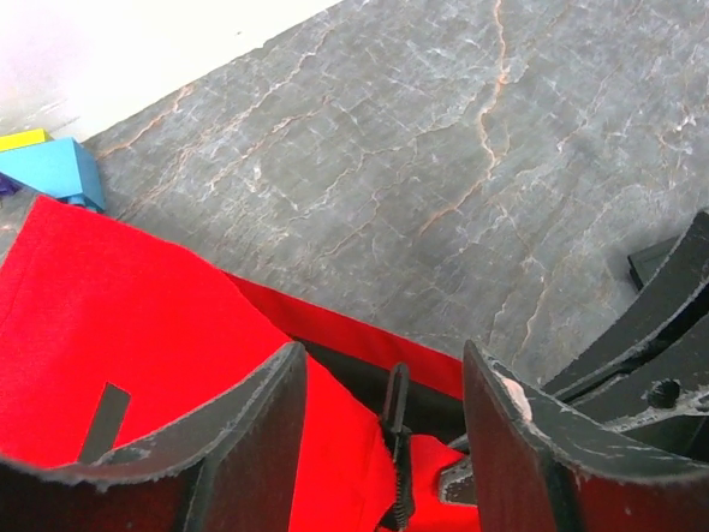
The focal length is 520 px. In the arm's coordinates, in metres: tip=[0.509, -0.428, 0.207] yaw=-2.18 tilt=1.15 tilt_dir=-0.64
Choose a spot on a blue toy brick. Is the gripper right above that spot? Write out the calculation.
Blue toy brick: pixel (54, 168)
Spot straight below the gripper: (367, 396)
Gap right in the picture ≈ -0.191 m
Gap up in the picture ≈ 0.132 m
Picture right, in the arm's axes = (cos(yaw), sin(yaw)) = (cos(-2.18), sin(-2.18)) = (-0.572, -0.820)
Picture up, in the arm's axes = (-sin(yaw), cos(yaw)) = (0.820, -0.572)
Move = gap right × picture right + gap up × picture up = -0.191 × (-0.572, -0.820) + 0.132 × (0.820, -0.572) = (0.217, 0.081) m
New position = tip + move = (0.509, -0.428) + (0.217, 0.081) = (0.726, -0.347) m
Length of the move = √(0.217² + 0.081²) = 0.232 m
Lined up (within 0.02 m)? 0.232 ≥ 0.02, so no
